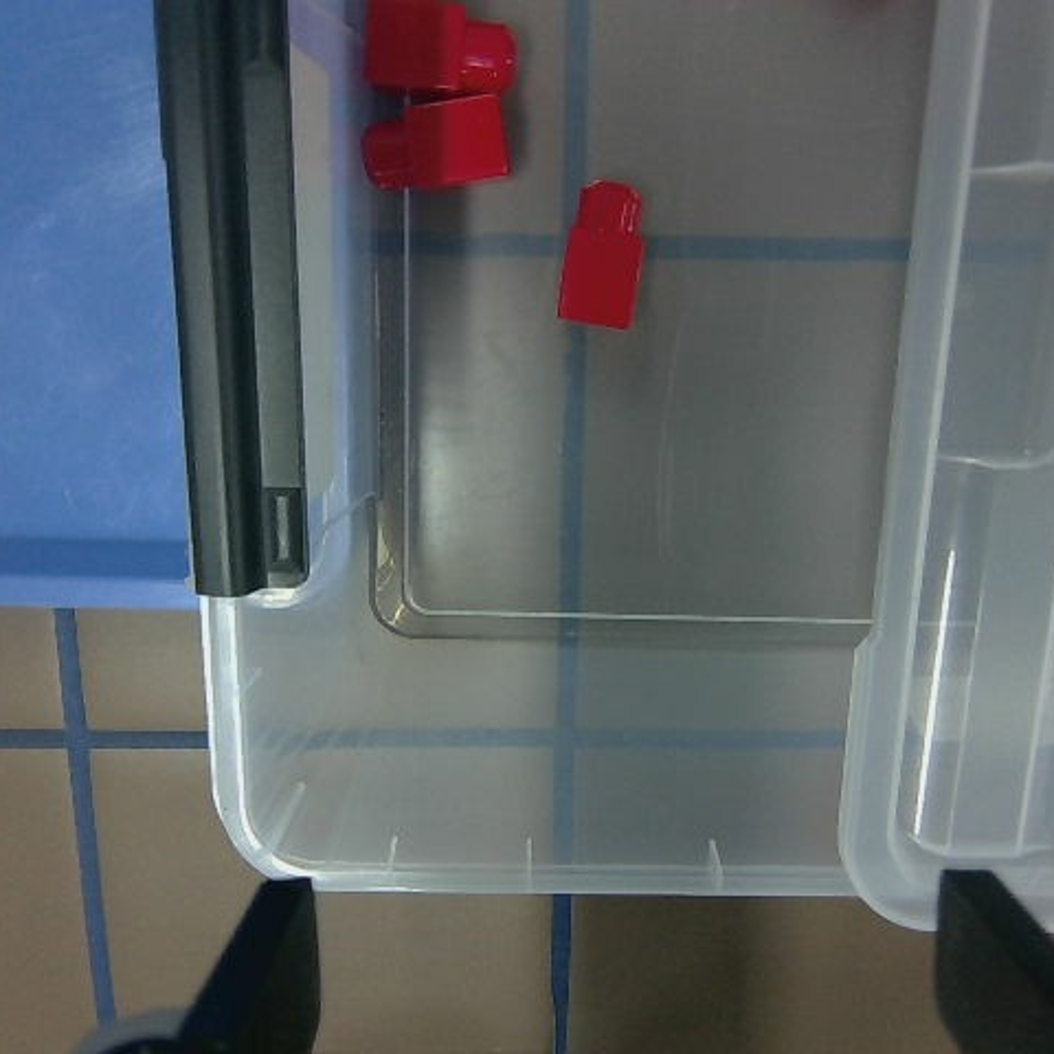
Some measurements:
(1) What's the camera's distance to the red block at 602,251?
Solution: 0.413 m
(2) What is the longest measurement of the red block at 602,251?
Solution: 0.059 m
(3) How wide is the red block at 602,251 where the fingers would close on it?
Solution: 0.031 m
